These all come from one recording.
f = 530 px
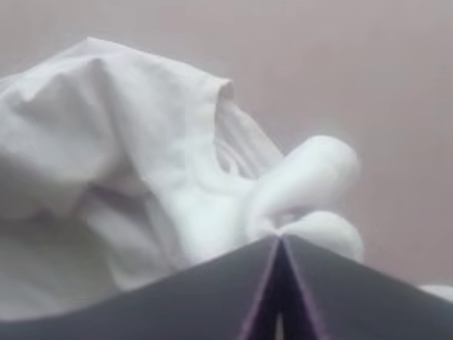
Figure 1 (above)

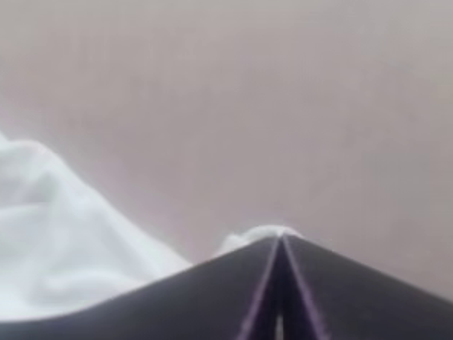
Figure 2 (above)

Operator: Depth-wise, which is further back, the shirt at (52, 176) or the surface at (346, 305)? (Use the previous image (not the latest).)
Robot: The shirt at (52, 176).
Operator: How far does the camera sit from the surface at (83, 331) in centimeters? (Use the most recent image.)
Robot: 5.2 centimetres.
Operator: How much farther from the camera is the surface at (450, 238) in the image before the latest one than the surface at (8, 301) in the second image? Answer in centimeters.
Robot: 14.1 centimetres.
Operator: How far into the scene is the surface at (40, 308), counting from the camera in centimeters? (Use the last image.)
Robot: 17.7 centimetres.
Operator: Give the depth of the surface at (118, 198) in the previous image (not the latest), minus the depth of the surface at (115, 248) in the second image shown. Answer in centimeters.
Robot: 15.9 centimetres.
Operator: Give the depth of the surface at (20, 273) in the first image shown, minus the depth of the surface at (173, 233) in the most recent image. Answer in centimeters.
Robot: 20.7 centimetres.
